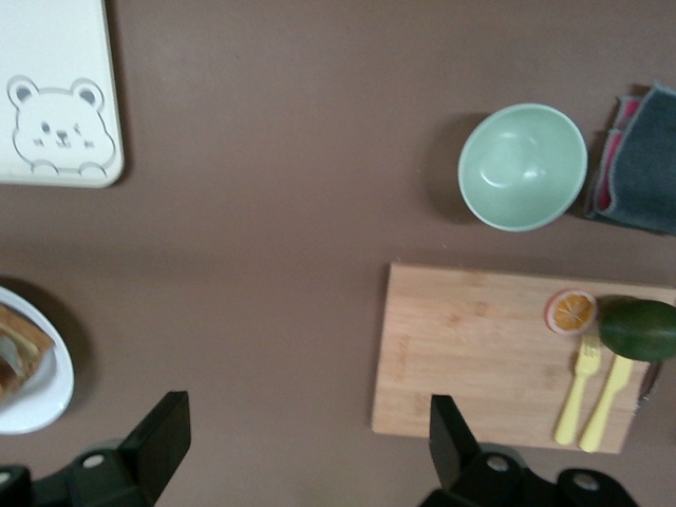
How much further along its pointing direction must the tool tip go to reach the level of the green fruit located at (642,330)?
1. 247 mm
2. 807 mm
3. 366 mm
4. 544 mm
1
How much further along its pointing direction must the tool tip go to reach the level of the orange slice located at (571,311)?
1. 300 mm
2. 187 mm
1
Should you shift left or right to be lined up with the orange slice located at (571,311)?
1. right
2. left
1
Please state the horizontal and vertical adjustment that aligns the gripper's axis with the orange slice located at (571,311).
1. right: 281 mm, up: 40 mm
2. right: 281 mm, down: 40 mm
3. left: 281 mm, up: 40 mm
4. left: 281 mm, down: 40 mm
2
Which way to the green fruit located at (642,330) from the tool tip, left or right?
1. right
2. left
1
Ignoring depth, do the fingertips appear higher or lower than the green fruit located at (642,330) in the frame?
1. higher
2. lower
2
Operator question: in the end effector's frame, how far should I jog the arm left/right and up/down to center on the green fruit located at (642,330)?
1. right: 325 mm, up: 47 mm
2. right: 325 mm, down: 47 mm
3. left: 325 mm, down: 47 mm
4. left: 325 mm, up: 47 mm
2
